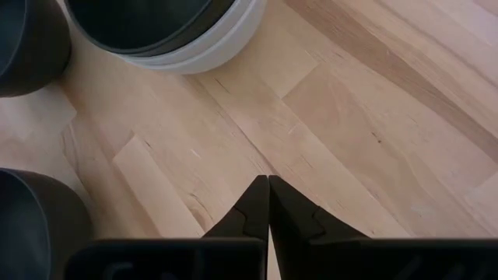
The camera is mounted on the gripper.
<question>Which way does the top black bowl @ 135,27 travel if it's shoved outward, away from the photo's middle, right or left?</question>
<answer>Left</answer>
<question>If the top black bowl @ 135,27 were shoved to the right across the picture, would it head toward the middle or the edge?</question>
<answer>The middle</answer>
